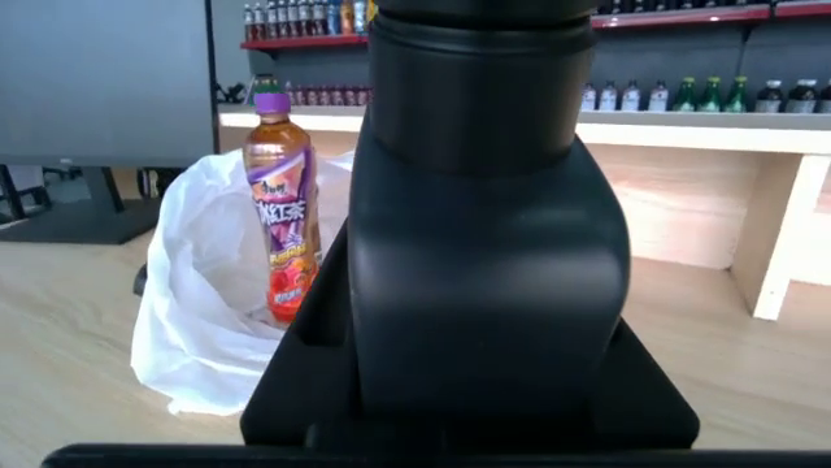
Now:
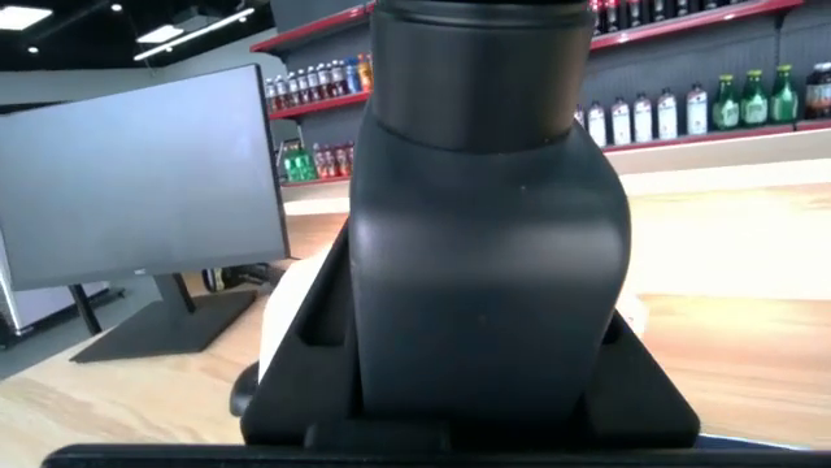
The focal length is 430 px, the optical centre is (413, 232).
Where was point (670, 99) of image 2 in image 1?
[634, 92]
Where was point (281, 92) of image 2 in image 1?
[258, 21]
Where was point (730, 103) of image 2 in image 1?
[687, 105]
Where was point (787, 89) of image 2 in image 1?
[738, 100]
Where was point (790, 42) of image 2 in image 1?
[752, 55]
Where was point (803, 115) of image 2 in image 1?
hidden
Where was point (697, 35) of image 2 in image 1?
[671, 34]
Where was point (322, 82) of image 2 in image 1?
[302, 18]
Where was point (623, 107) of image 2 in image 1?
[591, 93]
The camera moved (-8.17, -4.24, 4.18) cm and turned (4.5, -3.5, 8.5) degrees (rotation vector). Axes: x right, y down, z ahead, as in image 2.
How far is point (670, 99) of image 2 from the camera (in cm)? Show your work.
In image 1: (634, 92)
Lens distortion: small
Corrected for the turn = (634, 92) rotated by (-4.5, 3.5, -8.5) degrees = (641, 92)
Parallax in x = 641 - 670 = -29 px
Pixels from centre = 641 - 413 = 228 px
Depth = (focal length * move right - pixels from centre * move ahead) / parallax = (430 * (-8.17) - 228 * 4.18) / (-29) = (-3513.1 - 953.04) / (-29) = -4466.14 / (-29) = 154.0 cm
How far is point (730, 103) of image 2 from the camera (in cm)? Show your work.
In image 1: (687, 105)
Lens distortion: small
Corrected for the turn = (687, 105) rotated by (-4.5, 3.5, -8.5) degrees = (698, 95)
Parallax in x = 698 - 730 = -32 px
Pixels from centre = 698 - 413 = 285 px
Depth = (focal length * move right - pixels from centre * move ahead) / parallax = (430 * (-8.17) - 285 * 4.18) / (-32) = (-3513.1 - 1191.3) / (-32) = -4704.4 / (-32) = 147.0 cm
